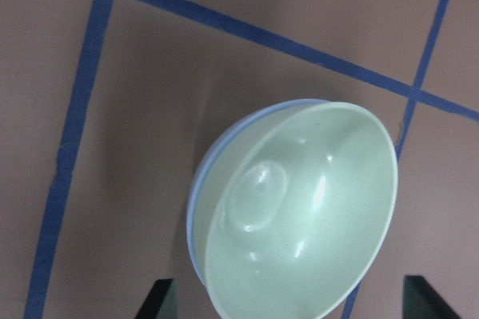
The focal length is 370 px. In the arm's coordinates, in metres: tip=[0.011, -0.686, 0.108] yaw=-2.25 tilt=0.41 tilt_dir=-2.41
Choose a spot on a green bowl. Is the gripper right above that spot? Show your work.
Green bowl: pixel (292, 205)
Spot straight below the gripper: (223, 219)
Error right in the picture ≈ 0.053 m
Error up in the picture ≈ 0.001 m
Picture right, in the arm's axes = (cos(yaw), sin(yaw)) = (cos(-2.25), sin(-2.25)) = (-0.628, -0.778)
Picture up, in the arm's axes = (-sin(yaw), cos(yaw)) = (0.778, -0.628)
Move = error right * picture right + error up * picture up = 0.053 * (-0.628, -0.778) + 0.001 * (0.778, -0.628) = (-0.033, -0.042) m
New position = tip + move = (0.011, -0.686) + (-0.033, -0.042) = (-0.022, -0.728) m
Length of the move = sqrt((-0.033)^2 + (-0.042)^2) = 0.053 m
Lined up (within 0.02 m)? 0.053 >= 0.02, so no
